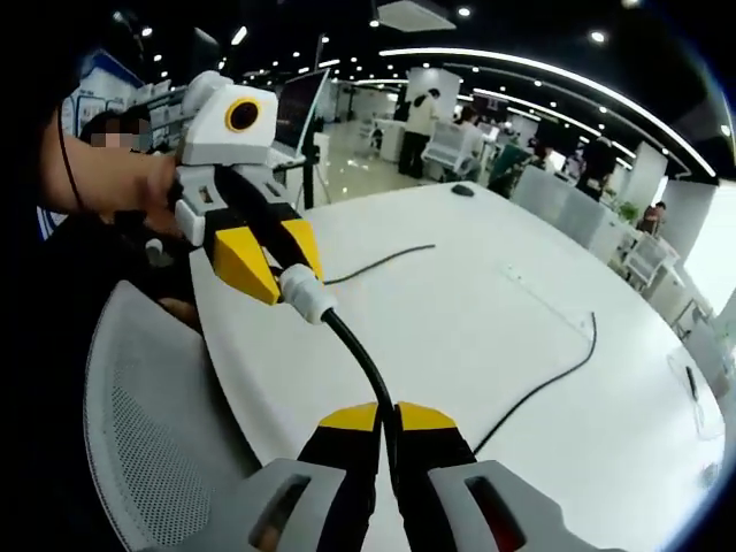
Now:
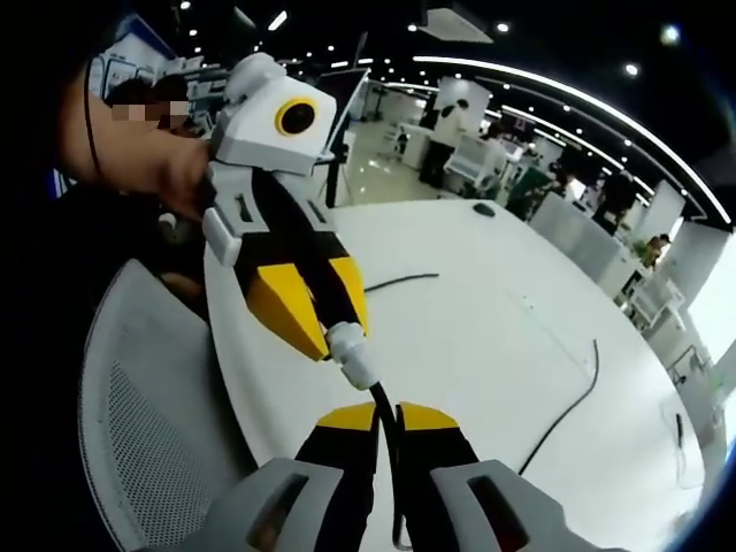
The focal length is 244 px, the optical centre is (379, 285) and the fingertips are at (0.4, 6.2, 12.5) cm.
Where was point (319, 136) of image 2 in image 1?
[266, 128]
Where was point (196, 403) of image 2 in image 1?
[196, 409]
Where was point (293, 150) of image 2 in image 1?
[245, 143]
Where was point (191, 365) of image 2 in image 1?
[189, 374]
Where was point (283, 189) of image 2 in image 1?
[241, 177]
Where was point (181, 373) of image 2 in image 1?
[179, 382]
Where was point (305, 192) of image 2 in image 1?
[262, 177]
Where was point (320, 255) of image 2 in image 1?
[273, 219]
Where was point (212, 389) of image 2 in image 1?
[210, 394]
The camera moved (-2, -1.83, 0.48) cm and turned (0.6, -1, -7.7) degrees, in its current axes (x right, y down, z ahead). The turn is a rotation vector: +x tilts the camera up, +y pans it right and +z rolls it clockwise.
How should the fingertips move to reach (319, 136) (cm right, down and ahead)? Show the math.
In image 1: (266, 128)
Lens distortion: too large to triangulate
Estimated depth ≈ 14.3 cm
Right of the camera ≈ -4.2 cm
Down from the camera ≈ -10.4 cm
Offset = (right, down, depth) − fingertips = (-4.2, -10.4, 14.3) − (0.4, 6.2, 12.5) = (-4.6, -16.6, 1.8) cm
Between the fingers? no
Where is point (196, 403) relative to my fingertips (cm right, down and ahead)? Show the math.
In image 1: (196, 409)
Lens distortion: too large to triangulate
Estimated depth ≈ 20.0 cm
Right of the camera ≈ -21.5 cm
Down from the camera ≈ 13.7 cm
Offset = (right, down, depth) − fingertips = (-21.5, 13.7, 20.0) − (0.4, 6.2, 12.5) = (-21.9, 7.5, 7.5) cm
Between the fingers? no
